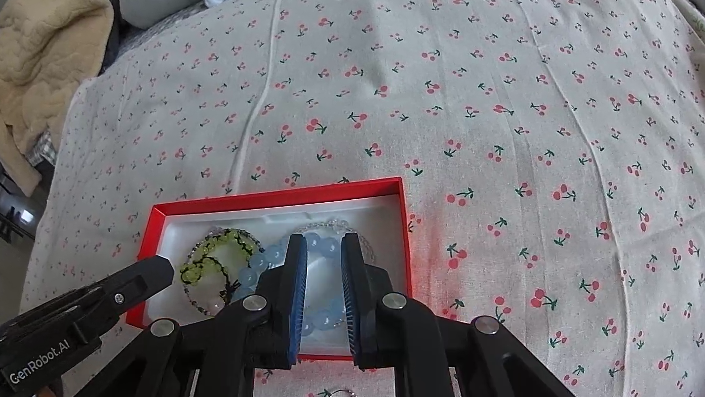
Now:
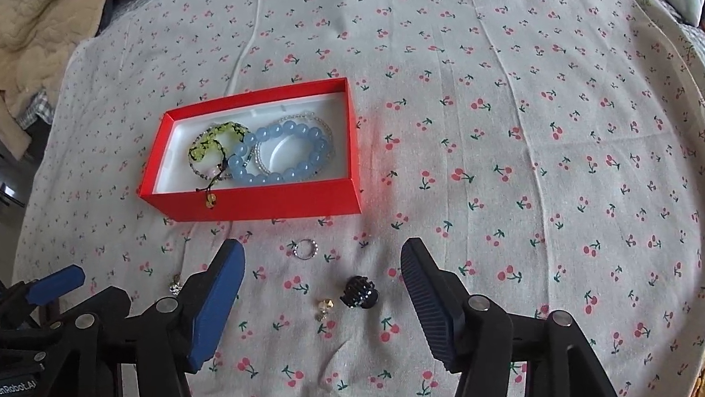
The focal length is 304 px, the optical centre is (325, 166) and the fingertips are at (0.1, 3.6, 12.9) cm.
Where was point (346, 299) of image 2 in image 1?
out of view
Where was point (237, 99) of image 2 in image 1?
[243, 199]
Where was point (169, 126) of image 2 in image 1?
[159, 221]
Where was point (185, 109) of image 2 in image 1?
[179, 203]
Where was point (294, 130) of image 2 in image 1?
[319, 248]
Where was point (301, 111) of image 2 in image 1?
[330, 219]
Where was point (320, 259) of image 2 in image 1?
out of view
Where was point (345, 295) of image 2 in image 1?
out of view
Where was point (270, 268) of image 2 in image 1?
out of view
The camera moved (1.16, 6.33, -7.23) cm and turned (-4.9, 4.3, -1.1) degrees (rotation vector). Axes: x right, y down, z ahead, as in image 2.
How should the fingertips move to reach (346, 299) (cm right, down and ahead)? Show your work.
Same point in image 1: out of view, so can't triangulate
Estimated depth ≈ 18.9 cm
Right of the camera ≈ 1.4 cm
Down from the camera ≈ 8.8 cm
Offset = (right, down, depth) - fingertips = (1.4, 8.8, 18.9) - (0.1, 3.6, 12.9) = (1.3, 5.2, 6.0) cm
Between the fingers? no
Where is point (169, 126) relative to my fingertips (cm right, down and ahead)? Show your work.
Same point in image 1: (159, 221)
Lens distortion: too large to triangulate
Estimated depth ≈ 26.9 cm
Right of the camera ≈ -15.4 cm
Down from the camera ≈ -4.0 cm
Offset = (right, down, depth) - fingertips = (-15.4, -4.0, 26.9) - (0.1, 3.6, 12.9) = (-15.5, -7.6, 14.0) cm
Between the fingers? no
